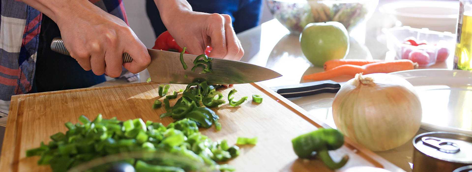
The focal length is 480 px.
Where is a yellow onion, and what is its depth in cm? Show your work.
Pixel: (378, 110)
Endpoints: (332, 104), (420, 117)
Size in pixels = sqrt((420 - 332)^2 + (117 - 104)^2) = 89 px
Real size ≈ 9.0 cm
Distance = focal length * real size / size in pixels = 480 * 9.0 / 89 = 48.5 cm
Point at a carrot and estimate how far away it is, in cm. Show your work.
Pixel: (363, 69)
Endpoints: (303, 76), (416, 63)
Size in pixels = sqrt((416 - 303)^2 + (76 - 63)^2) = 114 px
Real size ≈ 17.4 cm
Distance = focal length * real size / size in pixels = 480 * 17.4 / 114 = 73.3 cm
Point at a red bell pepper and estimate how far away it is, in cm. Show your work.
Pixel: (171, 44)
Endpoints: (155, 40), (209, 51)
Size in pixels = sqrt((209 - 155)^2 + (51 - 40)^2) = 55 px
Real size ≈ 9.4 cm
Distance = focal length * real size / size in pixels = 480 * 9.4 / 55 = 82.0 cm
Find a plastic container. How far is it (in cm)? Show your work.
Pixel: (420, 51)
Endpoints: (387, 39), (453, 50)
Size in pixels = sqrt((453 - 387)^2 + (50 - 39)^2) = 67 px
Real size ≈ 10.9 cm
Distance = focal length * real size / size in pixels = 480 * 10.9 / 67 = 78.1 cm
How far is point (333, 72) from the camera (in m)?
0.725
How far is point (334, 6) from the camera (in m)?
0.904
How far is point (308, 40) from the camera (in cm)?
78.1
